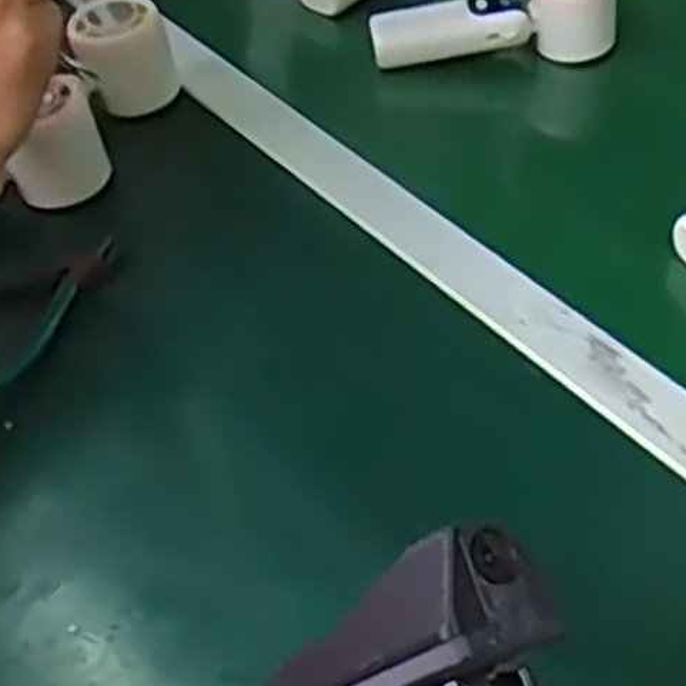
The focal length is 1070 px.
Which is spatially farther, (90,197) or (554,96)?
(554,96)

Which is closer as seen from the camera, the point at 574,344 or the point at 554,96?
the point at 574,344

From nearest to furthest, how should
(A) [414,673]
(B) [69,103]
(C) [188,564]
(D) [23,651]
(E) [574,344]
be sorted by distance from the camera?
(A) [414,673]
(D) [23,651]
(C) [188,564]
(E) [574,344]
(B) [69,103]

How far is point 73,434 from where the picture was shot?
0.52 m

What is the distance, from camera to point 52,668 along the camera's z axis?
0.41 metres

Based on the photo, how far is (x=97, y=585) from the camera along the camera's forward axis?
0.44 meters

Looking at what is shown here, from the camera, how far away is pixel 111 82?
67.9 centimetres

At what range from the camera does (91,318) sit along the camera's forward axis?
56.9 centimetres

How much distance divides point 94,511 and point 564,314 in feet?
0.79

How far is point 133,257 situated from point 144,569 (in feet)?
0.68

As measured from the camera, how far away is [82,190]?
2.074 ft

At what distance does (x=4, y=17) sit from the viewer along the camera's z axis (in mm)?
485

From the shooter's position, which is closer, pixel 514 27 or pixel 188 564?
pixel 188 564

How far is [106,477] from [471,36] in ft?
1.29

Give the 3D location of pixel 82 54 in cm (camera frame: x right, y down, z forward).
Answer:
(-15.2, -16.9, 66.5)

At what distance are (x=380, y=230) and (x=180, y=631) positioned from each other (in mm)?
267

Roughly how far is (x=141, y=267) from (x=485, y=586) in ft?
1.42

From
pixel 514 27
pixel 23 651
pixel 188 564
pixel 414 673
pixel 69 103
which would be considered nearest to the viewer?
pixel 414 673

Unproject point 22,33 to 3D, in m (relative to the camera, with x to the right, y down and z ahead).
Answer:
(-0.136, -0.132, 0.489)

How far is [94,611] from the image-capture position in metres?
0.43

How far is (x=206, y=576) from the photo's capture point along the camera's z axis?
454 mm

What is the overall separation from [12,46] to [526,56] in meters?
0.39

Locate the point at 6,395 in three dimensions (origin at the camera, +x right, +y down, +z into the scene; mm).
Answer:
(-157, 26, 524)
